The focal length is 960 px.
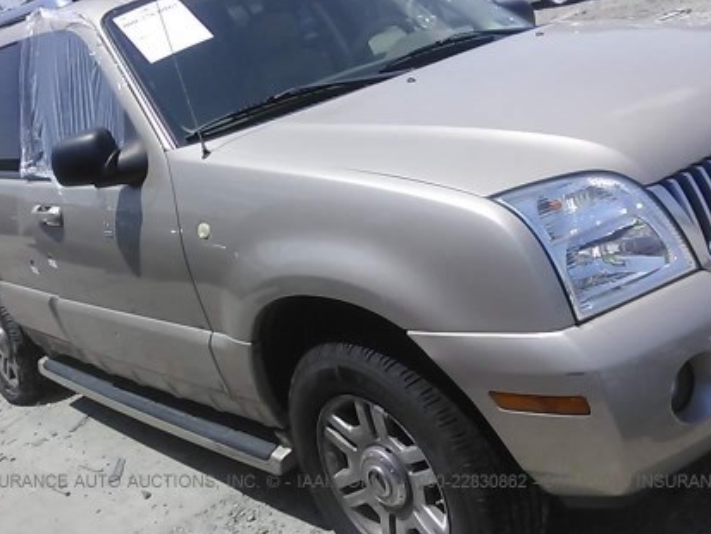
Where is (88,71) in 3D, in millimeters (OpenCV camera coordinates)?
(-950, -697, 3483)

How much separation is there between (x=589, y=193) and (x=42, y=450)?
134 inches

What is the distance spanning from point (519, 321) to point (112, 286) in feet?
5.97

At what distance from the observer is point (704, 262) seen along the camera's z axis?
2.25 meters

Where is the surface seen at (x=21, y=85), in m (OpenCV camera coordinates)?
(-1.42, -0.77, 4.16)

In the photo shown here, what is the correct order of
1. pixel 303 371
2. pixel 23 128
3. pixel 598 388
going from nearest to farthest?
pixel 598 388 → pixel 303 371 → pixel 23 128

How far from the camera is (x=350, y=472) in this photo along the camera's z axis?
112 inches

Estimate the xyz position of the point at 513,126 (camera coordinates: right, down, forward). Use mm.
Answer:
(409, -362, 2459)

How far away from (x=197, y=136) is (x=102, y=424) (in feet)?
7.54

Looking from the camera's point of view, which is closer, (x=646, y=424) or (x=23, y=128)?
(x=646, y=424)

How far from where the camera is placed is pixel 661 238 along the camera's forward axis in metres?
2.23

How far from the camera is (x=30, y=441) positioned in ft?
16.0

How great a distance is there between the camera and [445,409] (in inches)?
95.9

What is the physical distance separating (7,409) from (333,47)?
312 centimetres

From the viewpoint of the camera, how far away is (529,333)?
217 cm

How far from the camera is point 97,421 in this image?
4917mm

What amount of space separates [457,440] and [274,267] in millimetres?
697

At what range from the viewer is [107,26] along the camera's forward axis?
11.2ft

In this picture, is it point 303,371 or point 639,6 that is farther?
point 639,6

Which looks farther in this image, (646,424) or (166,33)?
(166,33)

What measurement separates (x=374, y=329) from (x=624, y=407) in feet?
2.50

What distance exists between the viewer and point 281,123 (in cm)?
298

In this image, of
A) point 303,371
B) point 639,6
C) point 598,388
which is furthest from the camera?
point 639,6
